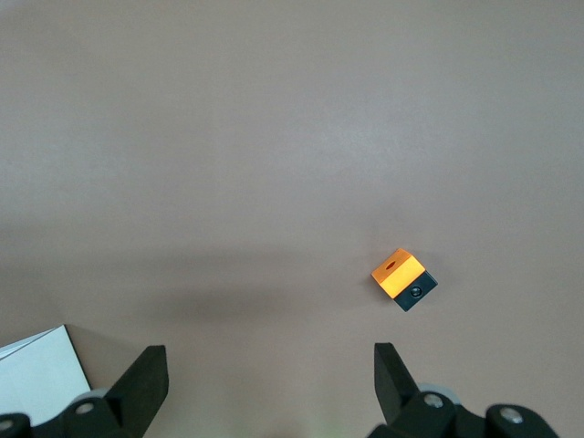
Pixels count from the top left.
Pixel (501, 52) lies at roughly 0.597 m from the camera.
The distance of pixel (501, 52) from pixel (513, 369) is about 0.569 m.
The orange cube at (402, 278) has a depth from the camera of 0.565 m.
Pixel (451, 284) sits 0.638 m from the camera.
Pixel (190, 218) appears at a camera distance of 0.641 m.
